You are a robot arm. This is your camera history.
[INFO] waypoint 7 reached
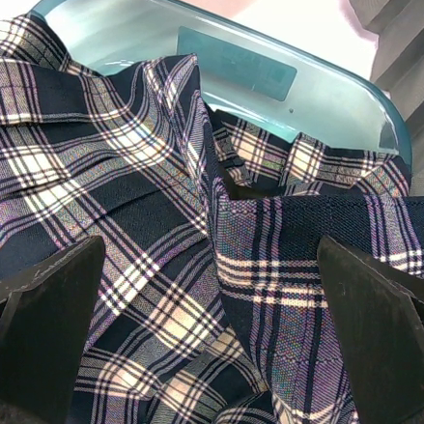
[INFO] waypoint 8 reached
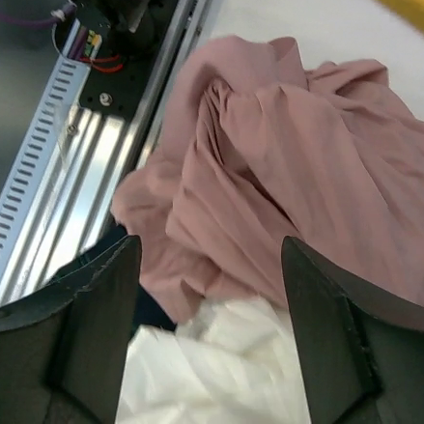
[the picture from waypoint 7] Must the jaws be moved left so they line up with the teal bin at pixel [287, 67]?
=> No
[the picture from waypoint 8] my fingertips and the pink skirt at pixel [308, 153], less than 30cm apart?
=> Yes
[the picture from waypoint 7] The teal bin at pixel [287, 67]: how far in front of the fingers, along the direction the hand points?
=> 25.3cm.
